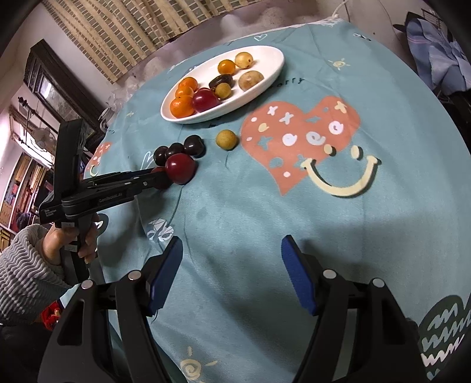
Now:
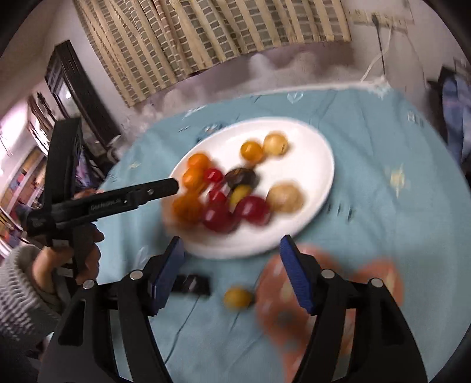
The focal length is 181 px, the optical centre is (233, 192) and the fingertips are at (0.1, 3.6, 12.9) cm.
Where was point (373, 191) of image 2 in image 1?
[318, 70]
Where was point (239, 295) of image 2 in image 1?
[227, 132]
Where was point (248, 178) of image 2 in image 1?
[226, 80]
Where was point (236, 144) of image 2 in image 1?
[215, 67]
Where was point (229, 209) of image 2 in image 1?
[214, 95]
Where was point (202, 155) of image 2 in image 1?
[189, 78]
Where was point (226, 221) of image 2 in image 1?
[212, 99]
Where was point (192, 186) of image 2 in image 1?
[184, 93]
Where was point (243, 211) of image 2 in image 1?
[223, 96]
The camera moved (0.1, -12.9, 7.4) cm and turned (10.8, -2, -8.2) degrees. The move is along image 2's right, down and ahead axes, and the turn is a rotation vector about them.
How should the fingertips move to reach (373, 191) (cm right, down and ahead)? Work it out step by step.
In image 1: (318, 70)
Lens distortion: too large to triangulate
Depth by eye: about 16.6 cm
Right of the camera: about 16.4 cm
Down from the camera: about -0.1 cm
Offset = (right, down, depth) - fingertips = (16.4, -0.1, 16.6) - (0.1, 3.6, 12.9) = (16.3, -3.7, 3.7) cm
Between the fingers? no
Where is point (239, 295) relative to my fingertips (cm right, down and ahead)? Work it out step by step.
In image 1: (227, 132)
Lens distortion: too large to triangulate
Depth by eye: about 15.1 cm
Right of the camera: about 0.5 cm
Down from the camera: about 9.7 cm
Offset = (right, down, depth) - fingertips = (0.5, 9.7, 15.1) - (0.1, 3.6, 12.9) = (0.4, 6.1, 2.2) cm
Between the fingers? no
